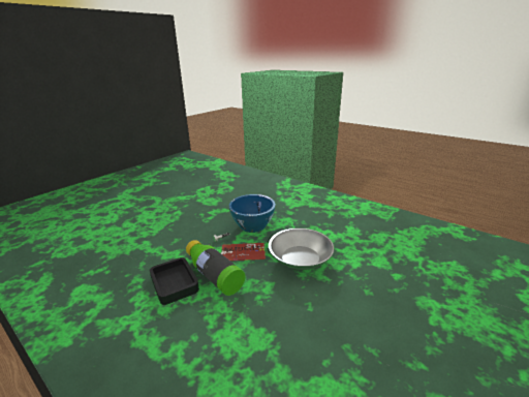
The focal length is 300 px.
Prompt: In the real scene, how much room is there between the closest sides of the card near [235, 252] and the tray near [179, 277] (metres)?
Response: 0.060 m

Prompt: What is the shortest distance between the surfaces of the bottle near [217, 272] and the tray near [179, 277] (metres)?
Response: 0.007 m

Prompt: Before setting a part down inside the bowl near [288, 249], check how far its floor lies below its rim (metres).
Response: 0.026 m

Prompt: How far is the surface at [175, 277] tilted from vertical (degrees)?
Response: 90°

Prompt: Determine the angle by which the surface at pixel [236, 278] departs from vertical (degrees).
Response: 0°

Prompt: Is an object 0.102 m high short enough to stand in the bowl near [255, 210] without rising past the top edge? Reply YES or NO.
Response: NO

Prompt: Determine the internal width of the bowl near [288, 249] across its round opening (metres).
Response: 0.114 m

